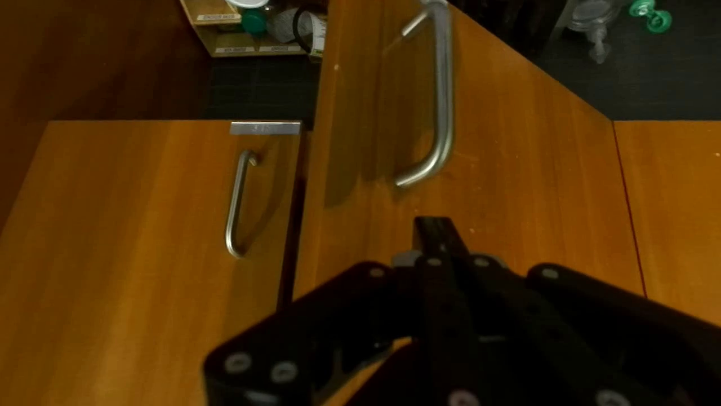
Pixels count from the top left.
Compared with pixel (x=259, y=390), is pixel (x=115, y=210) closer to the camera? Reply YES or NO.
NO
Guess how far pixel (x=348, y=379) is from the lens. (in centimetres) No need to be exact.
From the lens, pixel (x=348, y=379) is about 11 centimetres away.
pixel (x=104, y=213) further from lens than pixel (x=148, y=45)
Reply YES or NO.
NO
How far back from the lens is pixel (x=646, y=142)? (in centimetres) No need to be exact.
From the lens, pixel (x=646, y=142) is about 38 centimetres away.
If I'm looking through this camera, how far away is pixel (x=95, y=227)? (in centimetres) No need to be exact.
The picture puts pixel (x=95, y=227) at a depth of 41 centimetres.
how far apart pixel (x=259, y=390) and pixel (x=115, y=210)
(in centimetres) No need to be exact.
Pixel (x=115, y=210) lies at a distance from pixel (x=259, y=390) of about 41 centimetres.
